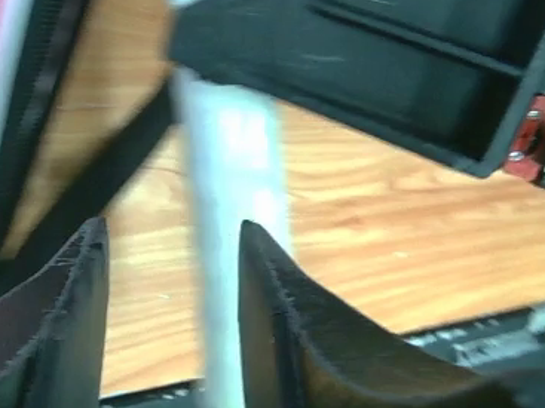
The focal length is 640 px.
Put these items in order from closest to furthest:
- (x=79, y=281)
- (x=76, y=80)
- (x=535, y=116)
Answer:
1. (x=79, y=281)
2. (x=535, y=116)
3. (x=76, y=80)

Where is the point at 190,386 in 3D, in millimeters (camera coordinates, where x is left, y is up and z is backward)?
(36, -77, -275)

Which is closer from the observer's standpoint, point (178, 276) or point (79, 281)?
point (79, 281)

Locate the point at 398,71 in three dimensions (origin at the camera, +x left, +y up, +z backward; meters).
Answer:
(-0.029, 0.031, -0.155)

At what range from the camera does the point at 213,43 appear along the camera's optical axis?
0.507 feet

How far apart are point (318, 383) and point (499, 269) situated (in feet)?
0.986

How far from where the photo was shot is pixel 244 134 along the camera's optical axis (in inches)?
6.69

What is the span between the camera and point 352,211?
0.989 feet

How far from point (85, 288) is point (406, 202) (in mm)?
232

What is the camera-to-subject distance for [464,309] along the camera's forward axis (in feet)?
1.127

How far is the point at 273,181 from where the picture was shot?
176 mm

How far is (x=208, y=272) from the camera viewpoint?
0.180 m

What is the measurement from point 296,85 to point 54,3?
0.105 metres

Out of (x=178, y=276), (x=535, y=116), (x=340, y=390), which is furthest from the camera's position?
(x=178, y=276)

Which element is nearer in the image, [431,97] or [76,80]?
[431,97]

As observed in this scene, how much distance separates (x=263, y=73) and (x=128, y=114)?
0.101 meters

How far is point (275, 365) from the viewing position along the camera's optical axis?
0.325 feet

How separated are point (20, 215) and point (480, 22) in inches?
6.62

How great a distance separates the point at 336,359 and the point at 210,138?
3.99 inches

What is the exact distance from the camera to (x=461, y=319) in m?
0.344

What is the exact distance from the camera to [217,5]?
5.95 inches

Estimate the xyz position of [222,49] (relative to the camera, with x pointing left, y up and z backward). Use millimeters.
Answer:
(13, 38, -155)

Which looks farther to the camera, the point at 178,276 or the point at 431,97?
the point at 178,276
